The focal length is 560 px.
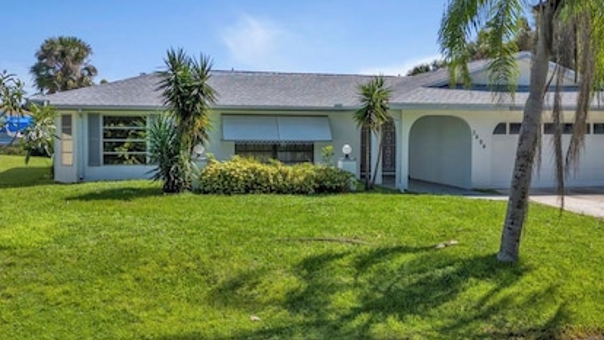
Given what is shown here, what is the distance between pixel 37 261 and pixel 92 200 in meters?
5.06

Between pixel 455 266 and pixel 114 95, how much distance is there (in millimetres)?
15213

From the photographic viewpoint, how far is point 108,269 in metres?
9.59

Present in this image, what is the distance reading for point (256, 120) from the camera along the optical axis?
69.6ft

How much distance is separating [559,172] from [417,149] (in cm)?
1598

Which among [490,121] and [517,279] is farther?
[490,121]

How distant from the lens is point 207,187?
635 inches

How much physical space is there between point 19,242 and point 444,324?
767 cm

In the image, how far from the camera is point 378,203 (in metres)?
14.9

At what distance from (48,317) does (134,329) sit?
1.27 meters

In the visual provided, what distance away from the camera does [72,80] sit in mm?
45254

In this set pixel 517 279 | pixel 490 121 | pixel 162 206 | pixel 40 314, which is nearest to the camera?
pixel 40 314

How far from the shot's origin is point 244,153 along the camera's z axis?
21586mm

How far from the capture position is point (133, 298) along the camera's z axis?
8678 millimetres

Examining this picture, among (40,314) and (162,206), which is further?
(162,206)

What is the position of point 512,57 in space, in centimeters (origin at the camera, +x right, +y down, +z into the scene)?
(439, -234, 1131)

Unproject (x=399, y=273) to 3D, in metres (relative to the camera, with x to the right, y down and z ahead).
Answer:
(1.71, 1.82, 9.71)

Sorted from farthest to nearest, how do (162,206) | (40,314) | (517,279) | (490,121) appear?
(490,121), (162,206), (517,279), (40,314)

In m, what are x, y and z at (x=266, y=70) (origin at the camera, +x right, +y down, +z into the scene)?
(-1.62, -4.58, 25.83)

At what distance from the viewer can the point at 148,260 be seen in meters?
9.97

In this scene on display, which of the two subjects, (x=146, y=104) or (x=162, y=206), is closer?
(x=162, y=206)

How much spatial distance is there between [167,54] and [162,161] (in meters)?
3.14

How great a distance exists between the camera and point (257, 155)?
21678mm
